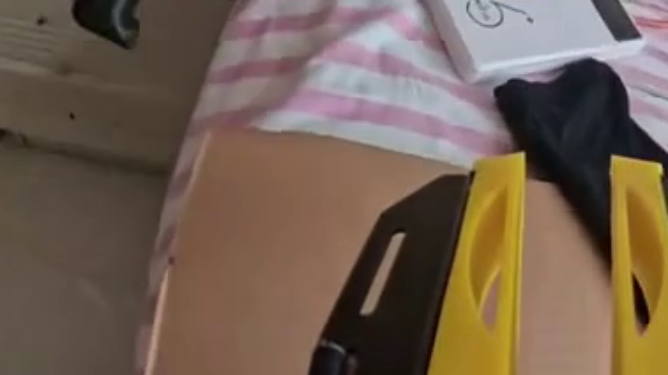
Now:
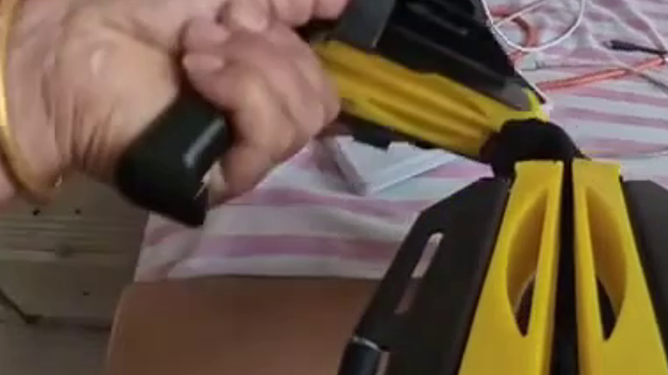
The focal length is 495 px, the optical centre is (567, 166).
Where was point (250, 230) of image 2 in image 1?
[354, 93]
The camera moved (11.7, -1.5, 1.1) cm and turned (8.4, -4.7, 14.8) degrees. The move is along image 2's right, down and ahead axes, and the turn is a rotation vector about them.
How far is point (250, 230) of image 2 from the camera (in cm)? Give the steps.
In image 1: (354, 93)
Lens distortion: too large to triangulate
Estimated depth ~ 33.3 cm
